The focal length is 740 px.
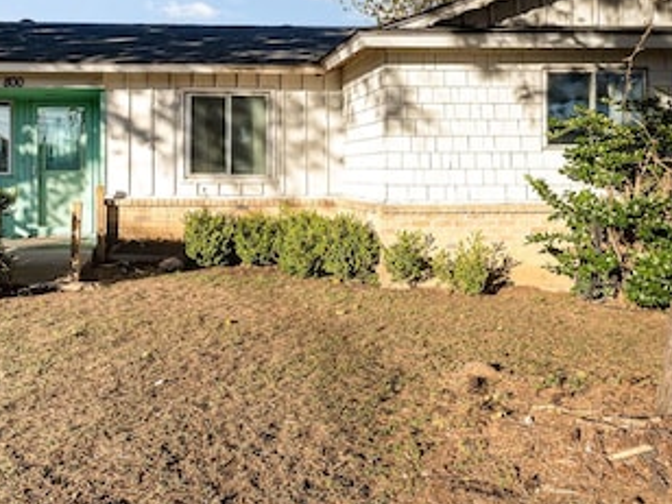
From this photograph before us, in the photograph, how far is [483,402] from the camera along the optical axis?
4727 mm

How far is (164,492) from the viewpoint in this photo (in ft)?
11.1

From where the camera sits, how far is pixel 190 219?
1037cm

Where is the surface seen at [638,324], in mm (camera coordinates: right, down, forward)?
(2858, 660, 7756)

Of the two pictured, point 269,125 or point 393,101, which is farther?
point 269,125

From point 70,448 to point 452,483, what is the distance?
193cm

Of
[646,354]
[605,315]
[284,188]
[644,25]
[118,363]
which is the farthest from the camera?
[284,188]

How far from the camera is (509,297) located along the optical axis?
9167mm

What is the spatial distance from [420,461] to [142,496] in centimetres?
143

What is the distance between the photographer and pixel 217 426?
426 cm

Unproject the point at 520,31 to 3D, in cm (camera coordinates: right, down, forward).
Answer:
(220, -270, 921)

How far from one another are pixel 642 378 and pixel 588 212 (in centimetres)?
368

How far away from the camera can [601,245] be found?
8.92 metres

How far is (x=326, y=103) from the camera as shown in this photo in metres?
11.7

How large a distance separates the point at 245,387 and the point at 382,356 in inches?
55.9

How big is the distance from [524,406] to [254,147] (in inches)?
302

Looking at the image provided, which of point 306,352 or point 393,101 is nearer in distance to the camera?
point 306,352

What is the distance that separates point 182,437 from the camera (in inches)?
160

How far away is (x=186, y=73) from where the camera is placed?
36.1 feet

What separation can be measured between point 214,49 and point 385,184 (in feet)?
14.6

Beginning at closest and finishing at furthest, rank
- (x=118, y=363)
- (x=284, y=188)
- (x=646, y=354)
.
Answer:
(x=118, y=363), (x=646, y=354), (x=284, y=188)

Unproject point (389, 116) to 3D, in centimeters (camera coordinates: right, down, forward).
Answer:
(65, -172, 939)

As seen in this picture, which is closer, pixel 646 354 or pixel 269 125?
pixel 646 354
